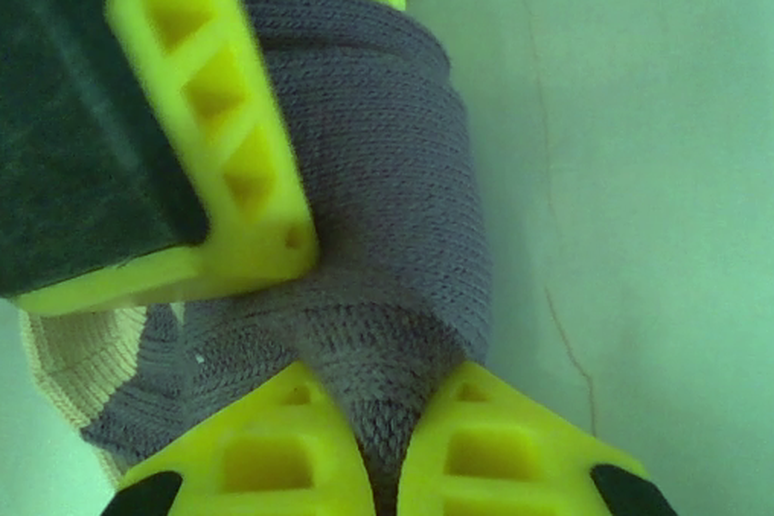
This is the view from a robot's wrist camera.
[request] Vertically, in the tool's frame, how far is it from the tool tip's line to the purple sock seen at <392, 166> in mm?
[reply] up 34 mm
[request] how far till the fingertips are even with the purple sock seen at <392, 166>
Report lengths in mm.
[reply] approx. 15 mm
